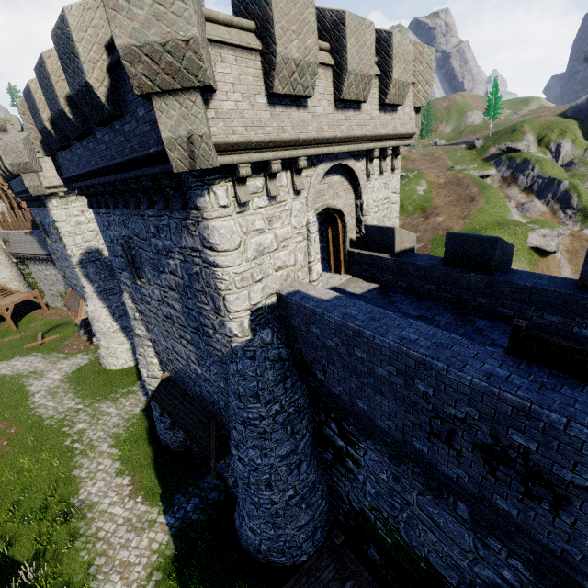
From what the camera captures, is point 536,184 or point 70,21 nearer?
point 70,21

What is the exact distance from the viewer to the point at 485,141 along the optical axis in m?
61.4

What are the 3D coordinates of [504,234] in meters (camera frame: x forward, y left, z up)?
(32.09, -23.02, 6.47)

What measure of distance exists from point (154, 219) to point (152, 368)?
30.8 ft

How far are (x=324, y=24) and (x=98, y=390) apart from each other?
2569 centimetres

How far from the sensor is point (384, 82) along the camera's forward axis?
9.38 meters

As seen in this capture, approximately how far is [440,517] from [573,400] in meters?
4.90

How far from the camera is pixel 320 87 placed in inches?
302

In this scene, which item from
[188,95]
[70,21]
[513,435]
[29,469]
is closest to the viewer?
[513,435]

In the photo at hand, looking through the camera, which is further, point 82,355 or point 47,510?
point 82,355

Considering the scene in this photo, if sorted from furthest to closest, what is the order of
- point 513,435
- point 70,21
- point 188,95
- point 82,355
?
point 82,355 > point 70,21 > point 188,95 > point 513,435

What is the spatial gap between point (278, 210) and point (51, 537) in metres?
17.4

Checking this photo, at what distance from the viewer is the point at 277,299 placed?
876 cm

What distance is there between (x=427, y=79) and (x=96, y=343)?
33117 millimetres

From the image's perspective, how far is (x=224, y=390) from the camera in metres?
10.1

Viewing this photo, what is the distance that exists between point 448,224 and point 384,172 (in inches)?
1190

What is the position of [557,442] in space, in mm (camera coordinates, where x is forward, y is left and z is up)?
(3832, -3431, -1934)

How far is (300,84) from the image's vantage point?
22.1ft

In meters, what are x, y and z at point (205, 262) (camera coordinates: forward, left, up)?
(7.62, 2.30, 0.82)

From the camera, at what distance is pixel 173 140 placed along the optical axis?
18.4ft

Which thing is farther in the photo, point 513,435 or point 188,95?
point 188,95

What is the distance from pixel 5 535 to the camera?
1339cm

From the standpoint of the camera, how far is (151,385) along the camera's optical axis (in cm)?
1561
